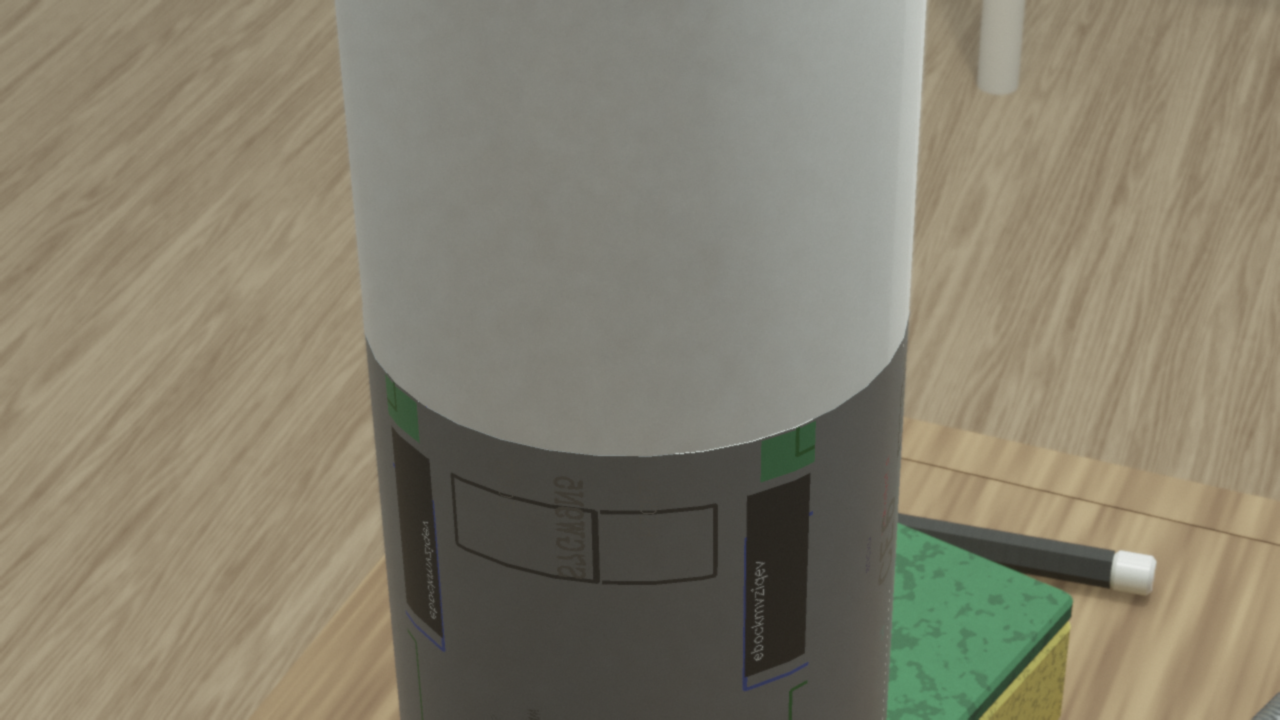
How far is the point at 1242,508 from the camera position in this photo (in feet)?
1.956

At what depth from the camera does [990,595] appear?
51.5 centimetres

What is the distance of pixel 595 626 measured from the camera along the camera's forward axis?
372 mm

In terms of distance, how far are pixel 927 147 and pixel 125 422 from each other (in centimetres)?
56.6

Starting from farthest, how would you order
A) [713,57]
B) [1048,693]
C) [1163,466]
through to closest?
[1163,466] > [1048,693] > [713,57]

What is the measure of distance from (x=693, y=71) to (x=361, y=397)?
3.453 feet

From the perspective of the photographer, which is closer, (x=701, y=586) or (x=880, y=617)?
(x=701, y=586)

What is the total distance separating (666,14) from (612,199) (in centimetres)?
2.9

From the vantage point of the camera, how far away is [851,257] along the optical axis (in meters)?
0.351

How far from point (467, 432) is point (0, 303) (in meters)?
1.144

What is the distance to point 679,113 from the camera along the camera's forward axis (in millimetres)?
324

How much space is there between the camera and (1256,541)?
0.586 metres

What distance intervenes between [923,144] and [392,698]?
110.4 centimetres

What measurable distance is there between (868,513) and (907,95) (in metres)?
0.071

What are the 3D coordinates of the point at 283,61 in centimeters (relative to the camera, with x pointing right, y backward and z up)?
(-25.3, -171.3, 21.2)

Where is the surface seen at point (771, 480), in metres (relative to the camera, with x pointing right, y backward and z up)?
(0.020, -0.363, -0.018)

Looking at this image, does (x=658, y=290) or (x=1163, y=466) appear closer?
(x=658, y=290)

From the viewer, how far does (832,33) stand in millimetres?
327

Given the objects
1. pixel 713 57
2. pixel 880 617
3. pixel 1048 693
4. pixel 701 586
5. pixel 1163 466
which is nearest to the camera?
pixel 713 57

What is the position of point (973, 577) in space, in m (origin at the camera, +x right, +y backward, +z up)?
(0.072, -0.520, -0.047)

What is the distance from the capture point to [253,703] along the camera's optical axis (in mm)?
1145

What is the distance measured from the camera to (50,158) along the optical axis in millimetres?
1598
